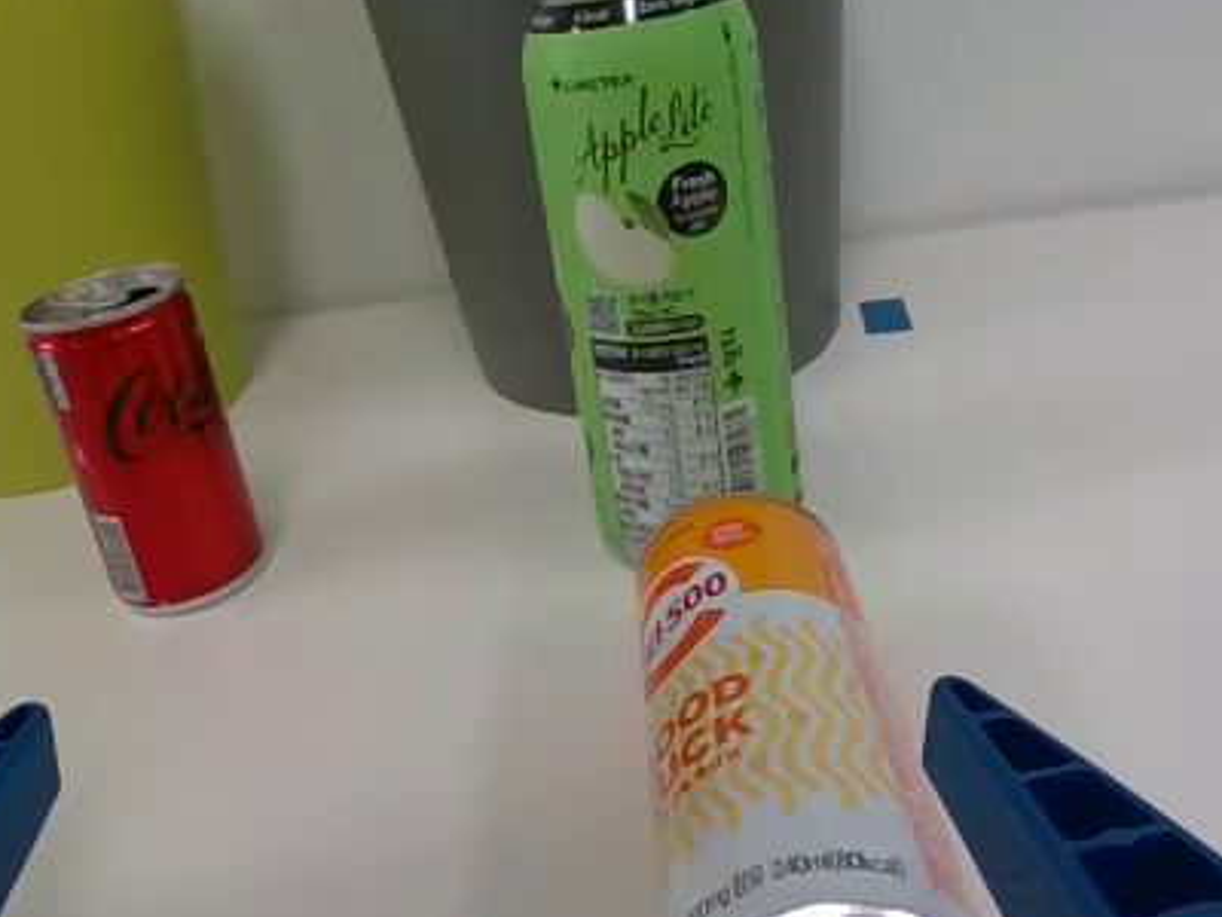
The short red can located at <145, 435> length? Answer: Approx. 4 inches.
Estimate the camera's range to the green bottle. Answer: Approx. 12 inches.
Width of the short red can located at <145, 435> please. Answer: Approx. 2 inches.
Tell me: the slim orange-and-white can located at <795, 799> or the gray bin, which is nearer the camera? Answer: The slim orange-and-white can.
